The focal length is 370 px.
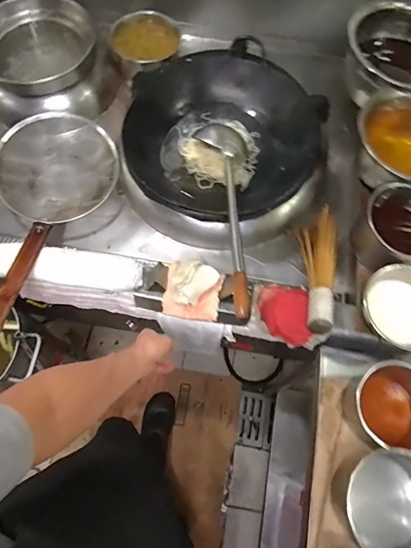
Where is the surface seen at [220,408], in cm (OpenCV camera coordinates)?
(5.7, 50.9, 140.7)

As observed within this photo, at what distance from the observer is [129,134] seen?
2.710ft

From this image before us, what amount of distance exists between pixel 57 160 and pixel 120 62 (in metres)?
0.321

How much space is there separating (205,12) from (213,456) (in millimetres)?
1519

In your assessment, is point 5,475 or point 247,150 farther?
point 247,150

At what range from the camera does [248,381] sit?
4.724ft

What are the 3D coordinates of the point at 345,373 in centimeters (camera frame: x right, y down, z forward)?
(29.6, 21.1, 79.0)

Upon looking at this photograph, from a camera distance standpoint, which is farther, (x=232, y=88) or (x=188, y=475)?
(x=188, y=475)

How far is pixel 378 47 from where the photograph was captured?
3.262 ft

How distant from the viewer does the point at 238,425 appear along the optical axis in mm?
1403

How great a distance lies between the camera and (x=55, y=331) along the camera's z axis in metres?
1.449

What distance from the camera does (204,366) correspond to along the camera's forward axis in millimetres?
1534

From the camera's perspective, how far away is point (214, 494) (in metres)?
1.299

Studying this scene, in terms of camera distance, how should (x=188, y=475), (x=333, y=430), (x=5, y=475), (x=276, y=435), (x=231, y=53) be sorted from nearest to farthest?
1. (x=5, y=475)
2. (x=333, y=430)
3. (x=231, y=53)
4. (x=276, y=435)
5. (x=188, y=475)

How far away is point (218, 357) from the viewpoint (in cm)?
153.8

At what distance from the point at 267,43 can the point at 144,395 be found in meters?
1.267

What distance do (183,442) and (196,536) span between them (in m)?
0.293

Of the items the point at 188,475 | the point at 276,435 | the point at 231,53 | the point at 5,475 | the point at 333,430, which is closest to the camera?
the point at 5,475

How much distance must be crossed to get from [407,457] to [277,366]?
2.643 ft

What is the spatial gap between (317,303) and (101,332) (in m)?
1.038

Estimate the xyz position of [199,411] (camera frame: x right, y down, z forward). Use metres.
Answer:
(-0.024, 0.522, 1.420)

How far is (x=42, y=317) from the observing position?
1.062 m

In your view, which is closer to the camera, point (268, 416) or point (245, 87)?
point (245, 87)
